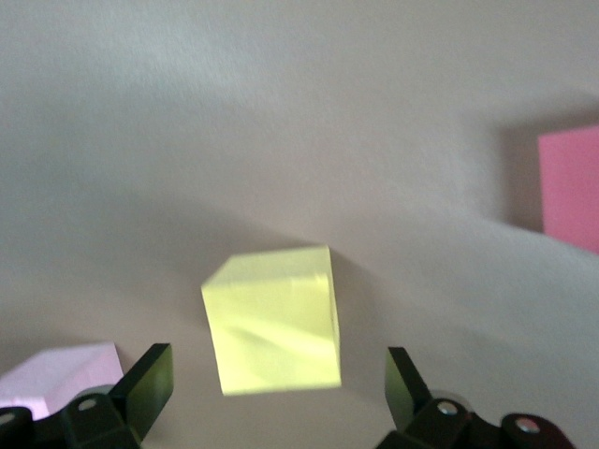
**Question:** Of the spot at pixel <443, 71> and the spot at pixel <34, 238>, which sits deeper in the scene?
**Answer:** spot at pixel <34, 238>

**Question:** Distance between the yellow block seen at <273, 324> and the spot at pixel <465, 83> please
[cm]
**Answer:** 16.9

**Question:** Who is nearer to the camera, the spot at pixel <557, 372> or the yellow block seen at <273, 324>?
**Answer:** yellow block seen at <273, 324>

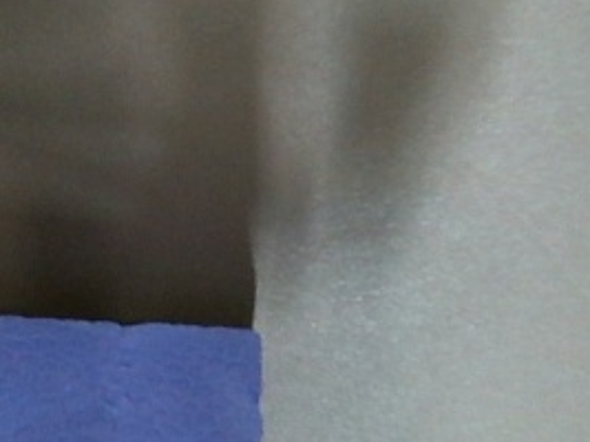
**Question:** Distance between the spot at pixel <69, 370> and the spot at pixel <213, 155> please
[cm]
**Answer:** 4.6

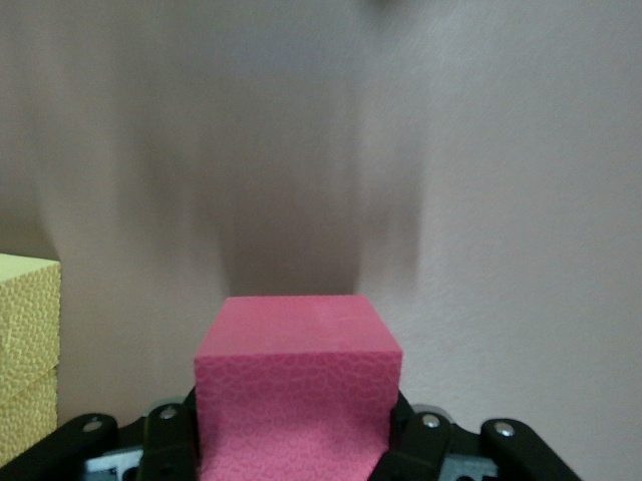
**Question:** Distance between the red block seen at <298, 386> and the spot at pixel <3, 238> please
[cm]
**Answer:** 19.3

